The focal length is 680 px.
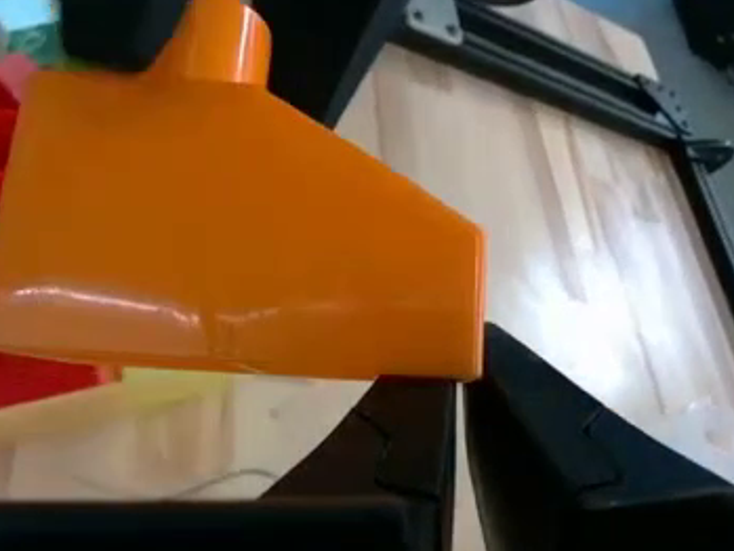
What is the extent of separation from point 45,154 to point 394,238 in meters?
0.047

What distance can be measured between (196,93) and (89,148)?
0.016 meters

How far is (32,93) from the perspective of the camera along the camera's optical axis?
3.61 inches

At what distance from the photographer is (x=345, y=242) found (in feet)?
0.301

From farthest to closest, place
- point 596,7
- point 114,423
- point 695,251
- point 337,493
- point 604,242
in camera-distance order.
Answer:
point 596,7, point 695,251, point 604,242, point 114,423, point 337,493

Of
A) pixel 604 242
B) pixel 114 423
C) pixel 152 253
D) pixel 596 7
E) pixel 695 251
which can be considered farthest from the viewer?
pixel 596 7

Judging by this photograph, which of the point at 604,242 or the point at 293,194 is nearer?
the point at 293,194

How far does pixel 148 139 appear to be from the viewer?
0.301ft

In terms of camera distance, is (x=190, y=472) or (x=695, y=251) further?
(x=695, y=251)

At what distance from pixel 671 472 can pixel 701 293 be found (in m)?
0.578

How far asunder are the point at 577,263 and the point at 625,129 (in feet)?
0.667

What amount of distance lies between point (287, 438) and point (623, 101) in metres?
0.502

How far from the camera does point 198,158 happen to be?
92mm

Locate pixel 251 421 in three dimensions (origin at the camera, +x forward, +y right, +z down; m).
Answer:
(0.323, -0.053, 0.067)

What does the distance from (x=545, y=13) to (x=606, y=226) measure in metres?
0.262

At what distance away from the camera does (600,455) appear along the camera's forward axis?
0.064m

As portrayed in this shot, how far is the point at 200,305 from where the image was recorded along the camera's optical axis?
9.0 cm

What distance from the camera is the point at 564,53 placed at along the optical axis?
0.626 m

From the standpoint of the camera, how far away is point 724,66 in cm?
352.9

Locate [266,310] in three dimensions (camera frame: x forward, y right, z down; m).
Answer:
(0.090, -0.013, 0.004)

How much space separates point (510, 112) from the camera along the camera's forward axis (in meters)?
0.560

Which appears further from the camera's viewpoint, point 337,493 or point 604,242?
point 604,242

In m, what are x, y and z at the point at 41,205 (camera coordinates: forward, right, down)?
(0.090, -0.042, -0.009)
